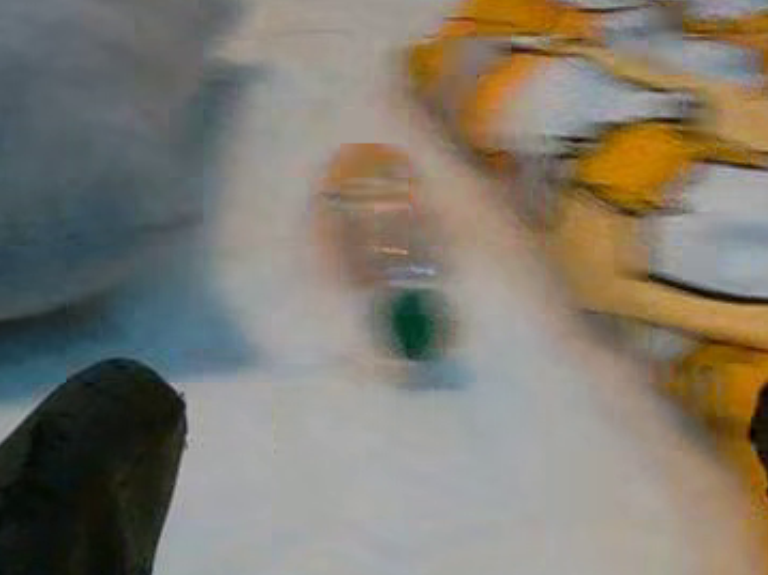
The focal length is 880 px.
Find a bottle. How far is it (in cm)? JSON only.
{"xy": [377, 225], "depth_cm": 42.6}
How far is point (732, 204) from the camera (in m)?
0.39
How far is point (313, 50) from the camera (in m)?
0.73
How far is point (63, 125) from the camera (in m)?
0.35
